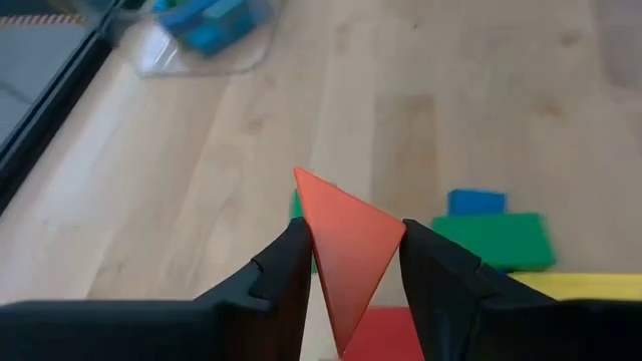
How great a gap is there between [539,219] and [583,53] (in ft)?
0.618

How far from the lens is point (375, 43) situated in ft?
1.021

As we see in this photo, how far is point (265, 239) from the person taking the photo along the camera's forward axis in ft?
0.734

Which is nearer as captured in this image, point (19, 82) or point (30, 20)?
point (19, 82)

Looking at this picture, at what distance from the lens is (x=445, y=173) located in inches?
9.09

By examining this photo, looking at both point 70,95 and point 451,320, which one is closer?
point 451,320

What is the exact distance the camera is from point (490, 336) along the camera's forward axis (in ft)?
0.183

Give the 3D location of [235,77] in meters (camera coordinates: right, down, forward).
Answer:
(-0.085, -0.102, 0.313)

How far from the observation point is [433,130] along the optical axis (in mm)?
251

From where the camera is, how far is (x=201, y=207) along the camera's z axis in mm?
243

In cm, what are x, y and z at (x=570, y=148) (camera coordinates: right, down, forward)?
(17.5, -2.5, 22.8)

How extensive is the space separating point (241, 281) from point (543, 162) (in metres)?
0.235

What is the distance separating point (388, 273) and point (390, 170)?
0.075 meters

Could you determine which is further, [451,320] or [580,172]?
[580,172]

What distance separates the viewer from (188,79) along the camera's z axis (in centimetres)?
32.0

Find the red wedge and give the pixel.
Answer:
[345, 241]

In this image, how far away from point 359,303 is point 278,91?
241 mm

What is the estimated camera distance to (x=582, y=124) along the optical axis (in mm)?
236
